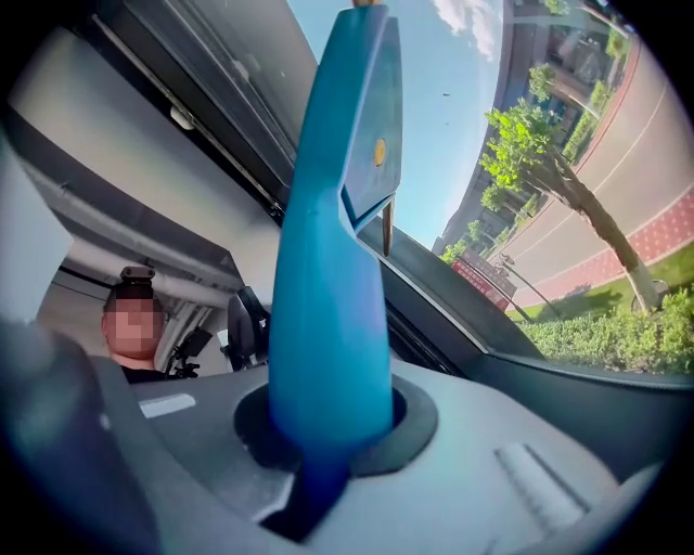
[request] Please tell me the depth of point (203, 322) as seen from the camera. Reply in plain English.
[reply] The estimated depth of point (203, 322) from the camera is 181.8cm.
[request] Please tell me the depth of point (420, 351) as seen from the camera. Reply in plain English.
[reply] The estimated depth of point (420, 351) from the camera is 27.9cm.
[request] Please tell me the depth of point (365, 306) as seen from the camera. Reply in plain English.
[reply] The estimated depth of point (365, 306) from the camera is 6.1cm.
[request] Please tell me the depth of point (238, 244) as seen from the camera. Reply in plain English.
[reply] The estimated depth of point (238, 244) from the camera is 64.5cm.
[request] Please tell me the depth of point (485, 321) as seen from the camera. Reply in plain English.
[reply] The estimated depth of point (485, 321) from the camera is 27.4cm.
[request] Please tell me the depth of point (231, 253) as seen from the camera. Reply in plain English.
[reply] The estimated depth of point (231, 253) from the camera is 64.5cm.
